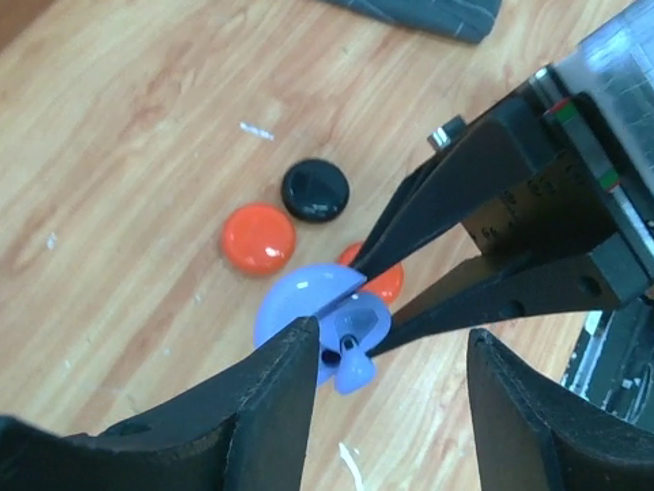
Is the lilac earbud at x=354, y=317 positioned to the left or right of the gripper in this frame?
left
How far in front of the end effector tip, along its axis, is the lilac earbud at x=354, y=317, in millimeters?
about 31 millimeters
